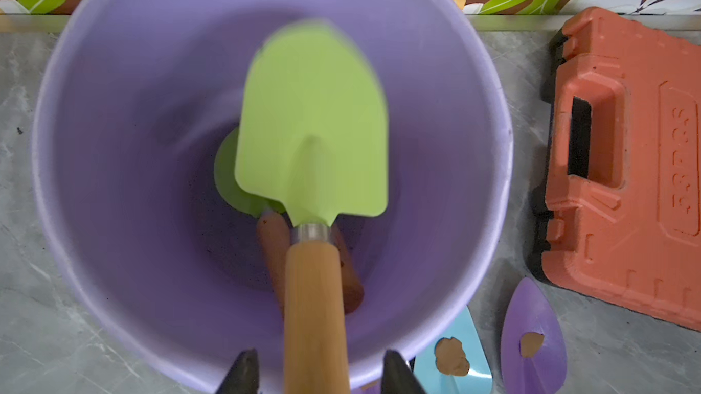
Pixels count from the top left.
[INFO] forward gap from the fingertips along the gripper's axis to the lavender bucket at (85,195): 64 mm.
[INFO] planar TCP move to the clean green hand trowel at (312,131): Left by 2 mm, up by 34 mm.
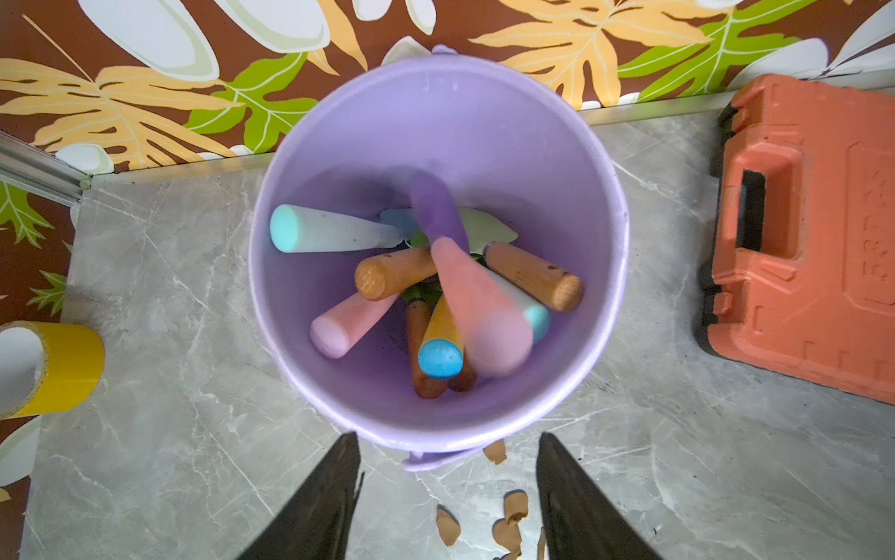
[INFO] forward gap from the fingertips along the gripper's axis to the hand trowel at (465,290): 86 mm.
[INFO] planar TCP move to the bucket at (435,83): Left by 6 mm, up by 101 mm.
